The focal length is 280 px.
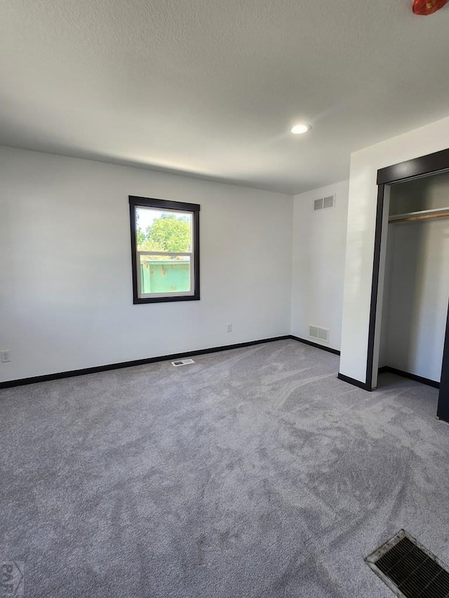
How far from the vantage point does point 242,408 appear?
8.86 feet

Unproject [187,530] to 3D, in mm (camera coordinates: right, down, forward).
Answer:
(-194, 1221, 1455)

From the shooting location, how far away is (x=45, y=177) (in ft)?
10.2

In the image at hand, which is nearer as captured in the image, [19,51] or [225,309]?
[19,51]

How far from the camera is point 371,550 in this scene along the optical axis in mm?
1350

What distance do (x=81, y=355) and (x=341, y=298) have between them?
3738mm

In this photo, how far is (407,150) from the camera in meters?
2.59

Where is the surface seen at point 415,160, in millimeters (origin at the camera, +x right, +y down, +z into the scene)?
(1744, -1261, 2518)

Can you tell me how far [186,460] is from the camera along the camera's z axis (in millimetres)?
1977

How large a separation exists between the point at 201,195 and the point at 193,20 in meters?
2.69

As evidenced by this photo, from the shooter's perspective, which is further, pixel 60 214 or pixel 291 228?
pixel 291 228

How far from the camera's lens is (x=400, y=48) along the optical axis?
61.1 inches

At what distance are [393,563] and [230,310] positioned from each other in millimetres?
3454

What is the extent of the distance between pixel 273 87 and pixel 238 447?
2.62m

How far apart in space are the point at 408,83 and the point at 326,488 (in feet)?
8.88

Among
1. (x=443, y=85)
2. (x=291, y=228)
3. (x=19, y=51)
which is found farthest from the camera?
(x=291, y=228)

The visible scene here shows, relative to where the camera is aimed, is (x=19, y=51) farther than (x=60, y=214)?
No

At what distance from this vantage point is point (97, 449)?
6.90 feet

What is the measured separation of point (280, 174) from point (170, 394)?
3.15 m

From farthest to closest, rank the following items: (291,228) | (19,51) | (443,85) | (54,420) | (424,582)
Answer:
(291,228) > (54,420) > (443,85) > (19,51) > (424,582)

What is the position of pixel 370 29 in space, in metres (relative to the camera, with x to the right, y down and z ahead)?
(0.76, -1.40, 1.43)

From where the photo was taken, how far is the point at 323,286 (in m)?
4.51

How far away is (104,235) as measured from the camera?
348 centimetres
